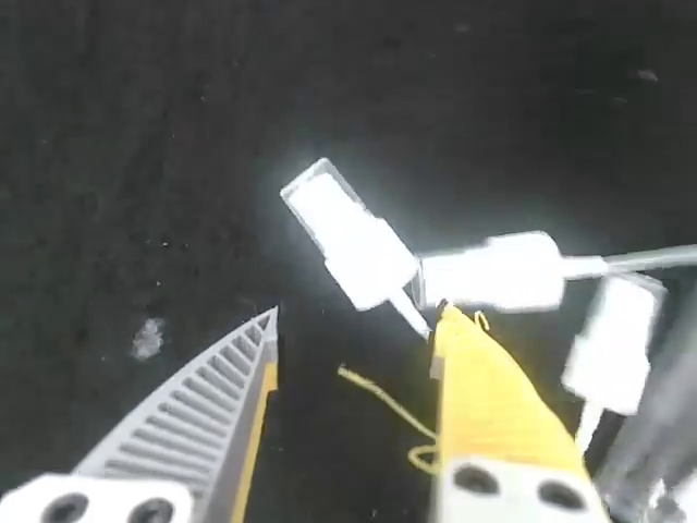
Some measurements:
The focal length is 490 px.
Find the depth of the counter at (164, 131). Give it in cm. roughly 14.8 cm
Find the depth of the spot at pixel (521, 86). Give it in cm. roughly 15.8 cm
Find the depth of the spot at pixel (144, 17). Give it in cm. roughly 14.4 cm
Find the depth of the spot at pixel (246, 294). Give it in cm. roughly 15.7 cm
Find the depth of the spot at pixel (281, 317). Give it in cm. roughly 15.8 cm
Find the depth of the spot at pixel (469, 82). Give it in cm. roughly 15.6 cm
